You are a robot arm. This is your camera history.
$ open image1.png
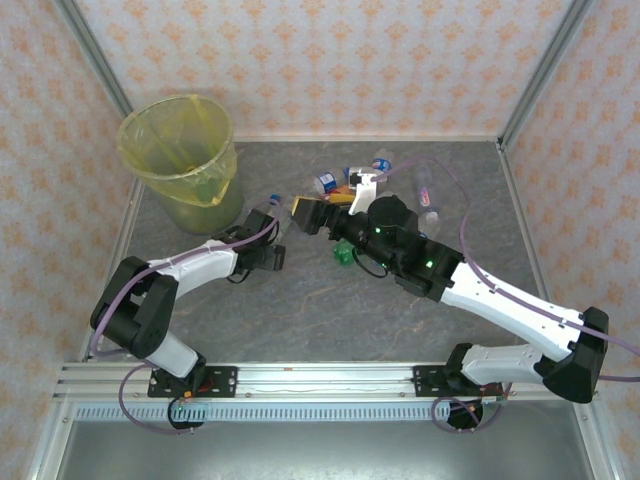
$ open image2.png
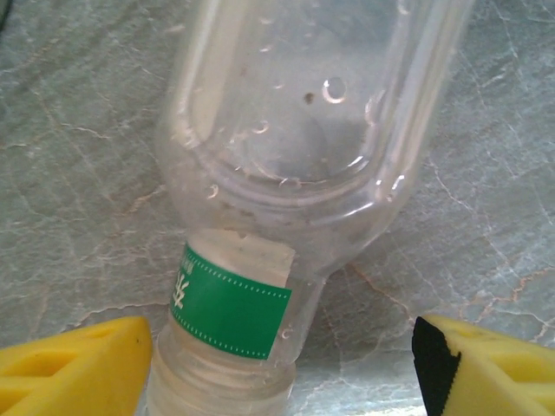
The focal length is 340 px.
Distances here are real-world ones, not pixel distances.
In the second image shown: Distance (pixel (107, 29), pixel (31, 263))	9.4 cm
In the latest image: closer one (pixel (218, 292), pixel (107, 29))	pixel (218, 292)
